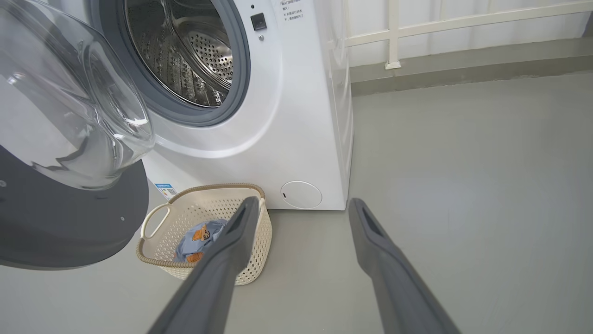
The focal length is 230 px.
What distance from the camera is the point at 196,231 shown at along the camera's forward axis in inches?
21.89

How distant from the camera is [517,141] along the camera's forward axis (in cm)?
62.1

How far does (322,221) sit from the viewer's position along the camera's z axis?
1.921 ft

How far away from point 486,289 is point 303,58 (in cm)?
49.3

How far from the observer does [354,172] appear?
69.3 cm

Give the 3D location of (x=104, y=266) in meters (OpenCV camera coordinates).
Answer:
(-0.567, 0.302, 0.660)

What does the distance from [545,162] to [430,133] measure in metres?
0.288

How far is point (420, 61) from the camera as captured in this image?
105.6cm

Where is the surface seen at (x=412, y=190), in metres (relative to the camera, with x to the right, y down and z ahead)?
(0.296, 0.066, 0.585)

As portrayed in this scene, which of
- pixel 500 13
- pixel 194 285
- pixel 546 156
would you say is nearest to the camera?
pixel 194 285

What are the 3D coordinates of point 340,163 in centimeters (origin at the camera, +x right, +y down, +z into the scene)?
(9.3, -0.3, 48.3)

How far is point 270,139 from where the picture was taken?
1.567 ft

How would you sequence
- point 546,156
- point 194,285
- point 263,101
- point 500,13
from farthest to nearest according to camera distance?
point 500,13, point 546,156, point 263,101, point 194,285

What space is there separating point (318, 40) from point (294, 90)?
0.088m

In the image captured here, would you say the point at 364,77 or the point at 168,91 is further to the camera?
the point at 364,77

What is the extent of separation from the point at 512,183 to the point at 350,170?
0.379 meters

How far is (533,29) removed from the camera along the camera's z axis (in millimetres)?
908

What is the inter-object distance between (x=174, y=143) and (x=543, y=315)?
0.786 metres

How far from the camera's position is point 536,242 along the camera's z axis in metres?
0.414

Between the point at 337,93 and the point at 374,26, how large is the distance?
2.461ft

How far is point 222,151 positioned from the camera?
1.813 feet

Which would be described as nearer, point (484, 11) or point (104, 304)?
point (104, 304)

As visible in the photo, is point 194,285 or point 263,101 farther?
point 263,101
